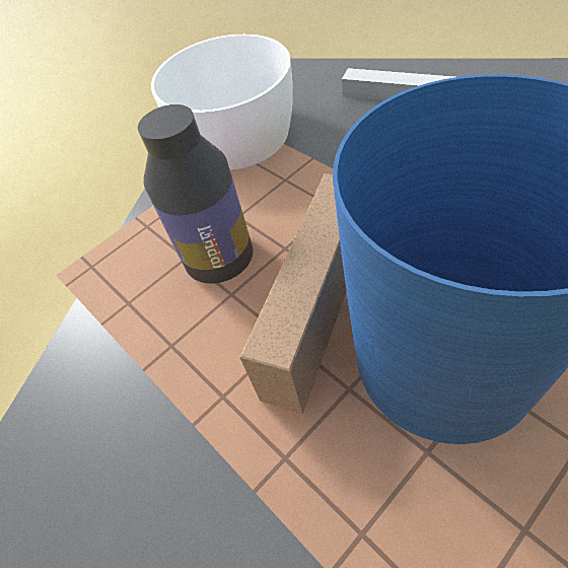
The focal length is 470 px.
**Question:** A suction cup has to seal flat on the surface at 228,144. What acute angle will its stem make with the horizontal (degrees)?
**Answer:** 9

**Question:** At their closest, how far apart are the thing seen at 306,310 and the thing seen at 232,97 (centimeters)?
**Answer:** 8.9

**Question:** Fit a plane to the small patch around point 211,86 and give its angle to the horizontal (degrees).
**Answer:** 79

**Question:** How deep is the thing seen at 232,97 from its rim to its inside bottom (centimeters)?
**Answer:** 5.8

